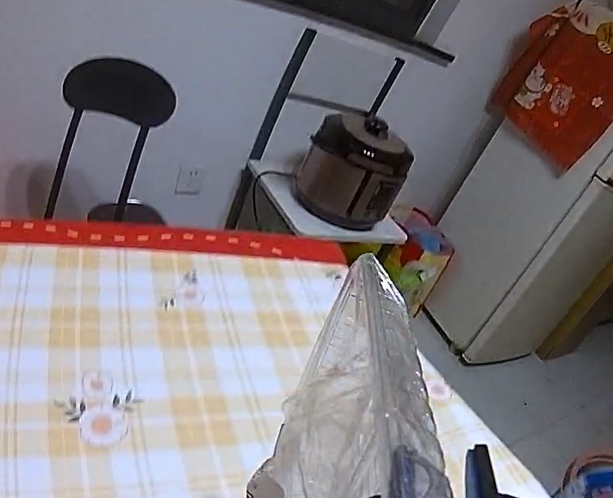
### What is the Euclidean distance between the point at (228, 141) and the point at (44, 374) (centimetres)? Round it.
119 centimetres

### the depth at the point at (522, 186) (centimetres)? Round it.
158 centimetres

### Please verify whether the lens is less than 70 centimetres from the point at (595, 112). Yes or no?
no

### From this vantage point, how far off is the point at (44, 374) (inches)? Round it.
14 inches

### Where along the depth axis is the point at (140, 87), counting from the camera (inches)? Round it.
36 inches

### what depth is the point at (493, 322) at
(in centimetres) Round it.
167 centimetres

